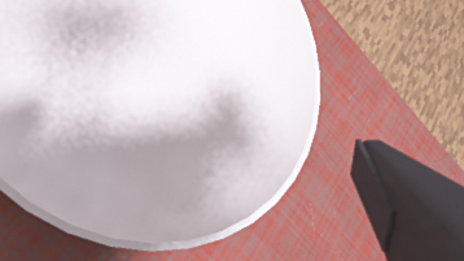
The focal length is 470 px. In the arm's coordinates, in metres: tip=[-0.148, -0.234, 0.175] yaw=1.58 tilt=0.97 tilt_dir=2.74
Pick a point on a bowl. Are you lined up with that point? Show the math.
Bowl: at (117, 48)
Where the gripper would land if lowered vertically: (76, 202)
Offset right in the image ≈ 0.019 m
Offset up in the image ≈ 0.082 m
Image right, in the arm's axes = (cos(yaw), sin(yaw)) = (cos(1.58), sin(1.58)) = (-0.009, 1.000)
Image up, in the arm's axes = (-sin(yaw), cos(yaw)) = (-1.000, -0.009)
Move = offset right × image right + offset up × image up = 0.019 × (-0.009, 1.000) + 0.082 × (-1.000, -0.009) = (-0.082, 0.018) m
Target = tip + move = (-0.148, -0.234) + (-0.082, 0.018) = (-0.230, -0.216) m
Length of the move = √((-0.082)² + 0.018²) = 0.084 m
Lined up (within 0.02 m)? 0.084 ≥ 0.02, so no
